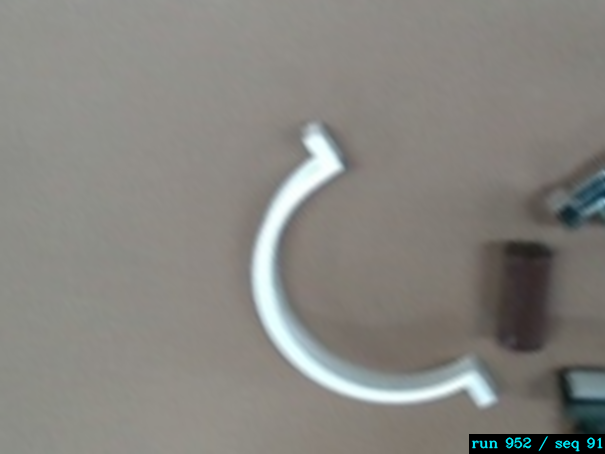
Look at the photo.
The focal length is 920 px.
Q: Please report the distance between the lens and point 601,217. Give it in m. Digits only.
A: 0.529
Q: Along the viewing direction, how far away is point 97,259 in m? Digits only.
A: 0.573
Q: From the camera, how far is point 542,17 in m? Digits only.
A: 0.496
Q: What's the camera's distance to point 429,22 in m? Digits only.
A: 0.504
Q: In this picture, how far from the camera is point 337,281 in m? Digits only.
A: 0.561
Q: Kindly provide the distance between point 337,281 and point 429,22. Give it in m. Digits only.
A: 0.166
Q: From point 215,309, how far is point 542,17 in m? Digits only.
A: 0.263
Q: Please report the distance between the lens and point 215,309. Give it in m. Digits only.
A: 0.576
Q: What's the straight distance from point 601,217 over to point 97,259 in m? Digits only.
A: 0.306
